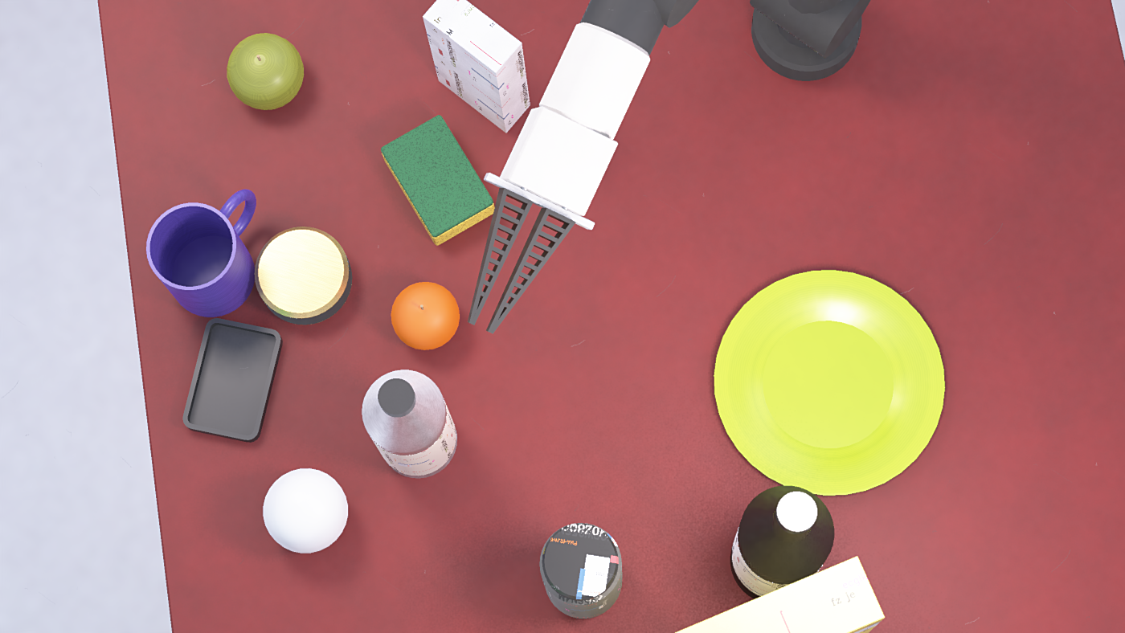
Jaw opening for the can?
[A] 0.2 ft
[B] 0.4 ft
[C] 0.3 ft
C
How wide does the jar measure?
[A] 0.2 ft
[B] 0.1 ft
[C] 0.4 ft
A
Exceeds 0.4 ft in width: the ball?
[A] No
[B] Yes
A
